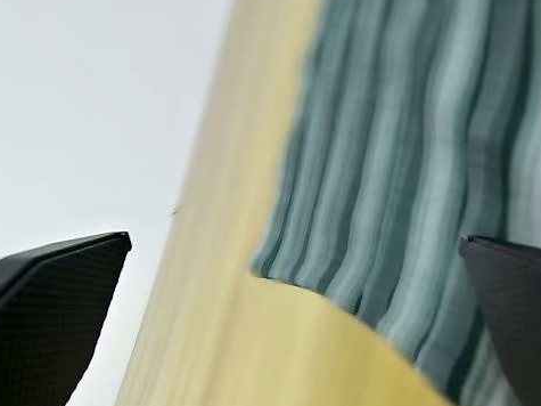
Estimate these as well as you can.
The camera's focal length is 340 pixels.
Q1. Need depth of point (464,203) from the camera. (Unit: centimeters)
A1. approx. 12.9cm

Q2. Depth of point (370,379) from the viewer, in centimeters?
A2. approx. 14.6cm

Q3. For my depth test, please say which of point (300,176) and point (515,195) is the farther object.
A3. point (300,176)

